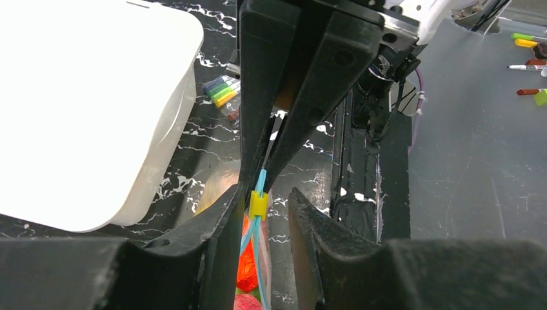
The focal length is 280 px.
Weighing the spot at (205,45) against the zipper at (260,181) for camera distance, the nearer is the zipper at (260,181).
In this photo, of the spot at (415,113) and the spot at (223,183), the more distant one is the spot at (415,113).
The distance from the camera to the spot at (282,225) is 43.2cm.
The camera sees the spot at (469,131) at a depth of 53.2cm.
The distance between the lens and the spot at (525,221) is 46.9cm.
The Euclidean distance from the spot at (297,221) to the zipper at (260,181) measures 5.8cm.
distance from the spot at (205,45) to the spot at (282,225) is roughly 38.5cm
